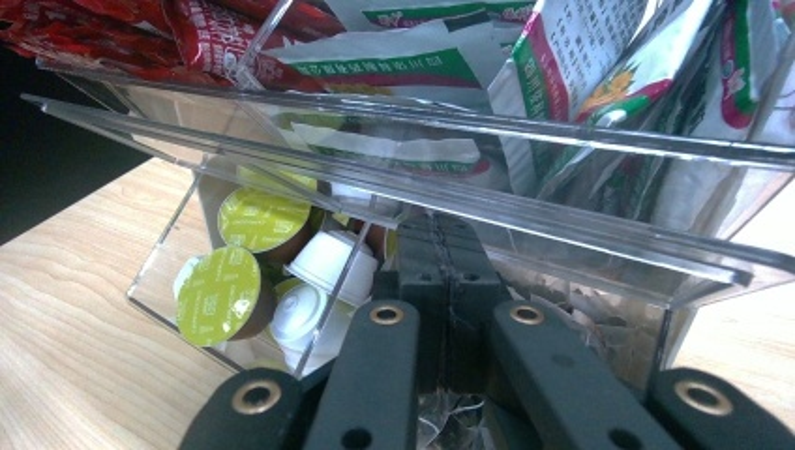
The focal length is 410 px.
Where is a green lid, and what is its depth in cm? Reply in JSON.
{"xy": [220, 293], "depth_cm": 20.7}
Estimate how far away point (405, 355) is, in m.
0.061
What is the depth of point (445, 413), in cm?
16.4
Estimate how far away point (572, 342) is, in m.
0.063
